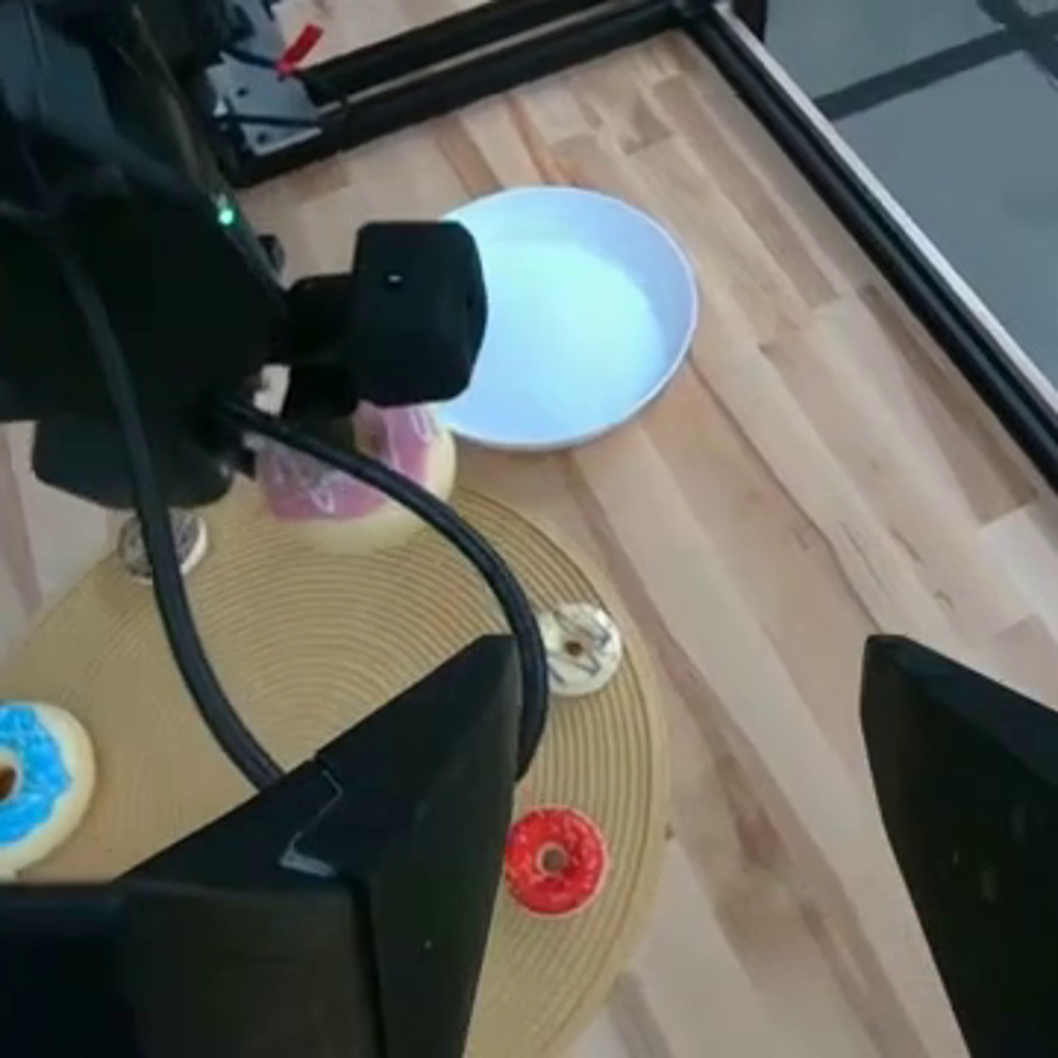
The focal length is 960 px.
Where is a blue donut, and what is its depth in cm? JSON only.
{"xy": [7, 777], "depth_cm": 47.3}
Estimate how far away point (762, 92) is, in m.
0.671
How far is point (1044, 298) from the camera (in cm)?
165.9
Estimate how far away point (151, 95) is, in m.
0.227
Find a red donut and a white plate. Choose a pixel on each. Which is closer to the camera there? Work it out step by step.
Red donut: at (553, 850), depth ≈ 44.4 cm
White plate: at (586, 265), depth ≈ 62.0 cm
Depths: 44.4 < 62.0
Answer: red donut
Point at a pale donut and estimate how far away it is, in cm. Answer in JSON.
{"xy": [333, 509], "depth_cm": 37.4}
